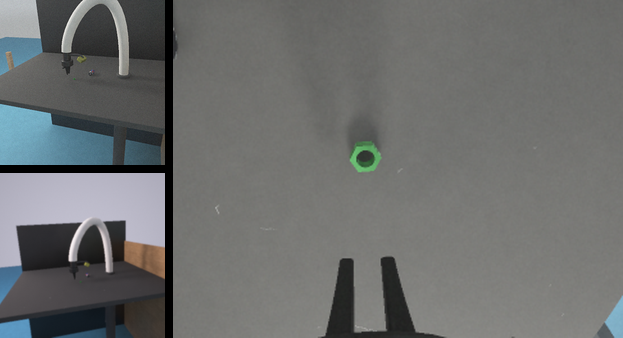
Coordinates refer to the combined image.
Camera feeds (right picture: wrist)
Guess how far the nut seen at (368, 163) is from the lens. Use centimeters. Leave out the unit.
13.2

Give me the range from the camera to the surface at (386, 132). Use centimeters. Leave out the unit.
13.1

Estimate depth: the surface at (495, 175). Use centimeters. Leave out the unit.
15.1

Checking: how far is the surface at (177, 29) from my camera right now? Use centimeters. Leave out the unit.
8.9

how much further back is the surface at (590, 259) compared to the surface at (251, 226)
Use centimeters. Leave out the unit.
7.2

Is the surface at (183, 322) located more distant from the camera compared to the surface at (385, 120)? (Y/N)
Y

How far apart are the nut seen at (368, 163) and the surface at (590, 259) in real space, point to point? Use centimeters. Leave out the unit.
23.2

